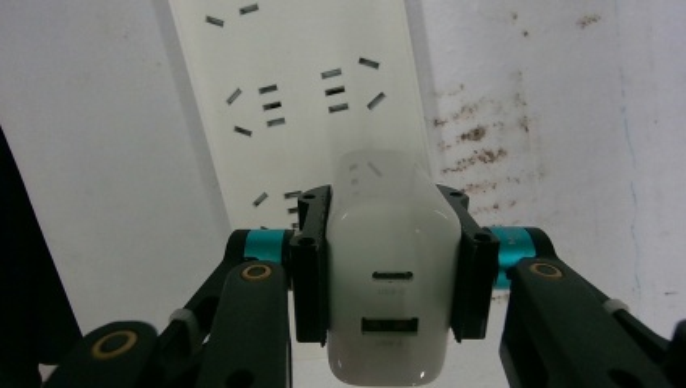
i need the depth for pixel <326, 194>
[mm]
101
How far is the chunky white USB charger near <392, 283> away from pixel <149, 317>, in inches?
7.1
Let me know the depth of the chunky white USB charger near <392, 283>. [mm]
80
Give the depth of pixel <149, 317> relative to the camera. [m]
0.202
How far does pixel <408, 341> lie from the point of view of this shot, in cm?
8.4
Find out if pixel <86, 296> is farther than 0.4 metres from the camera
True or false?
False
